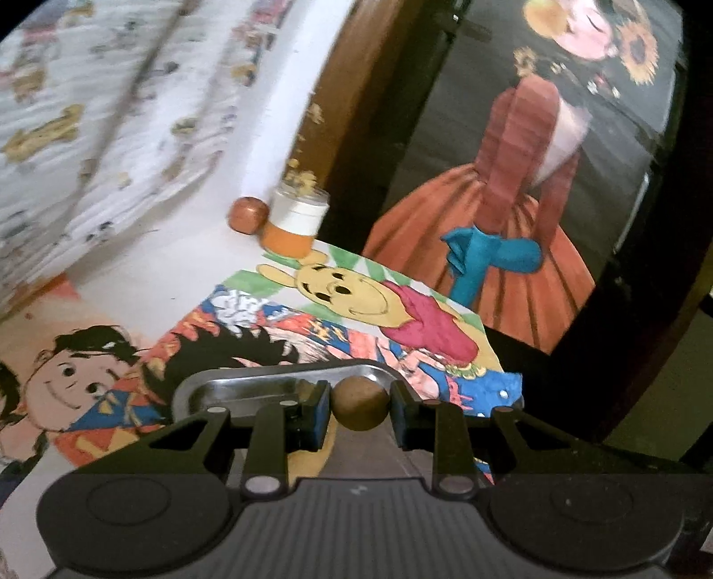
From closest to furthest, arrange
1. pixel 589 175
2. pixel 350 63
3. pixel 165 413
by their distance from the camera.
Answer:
pixel 165 413 → pixel 350 63 → pixel 589 175

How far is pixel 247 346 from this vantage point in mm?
294

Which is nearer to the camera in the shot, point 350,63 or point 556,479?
point 556,479

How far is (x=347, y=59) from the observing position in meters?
0.434

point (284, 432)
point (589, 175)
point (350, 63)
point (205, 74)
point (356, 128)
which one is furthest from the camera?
point (589, 175)

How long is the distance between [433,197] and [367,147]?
0.189 meters

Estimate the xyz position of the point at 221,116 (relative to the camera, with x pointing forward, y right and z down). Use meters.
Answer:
(0.333, -0.170, -0.237)

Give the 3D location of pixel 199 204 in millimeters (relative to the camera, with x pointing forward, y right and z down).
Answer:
(432, -237, -155)

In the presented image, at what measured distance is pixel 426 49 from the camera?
0.567m

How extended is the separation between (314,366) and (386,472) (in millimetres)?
108

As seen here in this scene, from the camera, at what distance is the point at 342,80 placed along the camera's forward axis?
0.452 metres

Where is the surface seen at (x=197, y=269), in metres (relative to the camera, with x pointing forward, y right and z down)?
(0.368, -0.197, -0.048)

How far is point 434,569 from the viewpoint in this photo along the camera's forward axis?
0.037m

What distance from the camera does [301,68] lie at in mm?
452

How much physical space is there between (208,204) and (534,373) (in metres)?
0.915

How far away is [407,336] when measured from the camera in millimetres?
401

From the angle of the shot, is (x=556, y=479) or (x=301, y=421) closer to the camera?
(x=556, y=479)

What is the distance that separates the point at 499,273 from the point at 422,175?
0.299 m

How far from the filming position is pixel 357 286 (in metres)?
0.493

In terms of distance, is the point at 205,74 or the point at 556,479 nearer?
the point at 556,479

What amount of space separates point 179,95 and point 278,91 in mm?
275

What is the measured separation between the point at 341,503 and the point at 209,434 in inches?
1.75

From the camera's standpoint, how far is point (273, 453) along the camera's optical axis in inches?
2.81
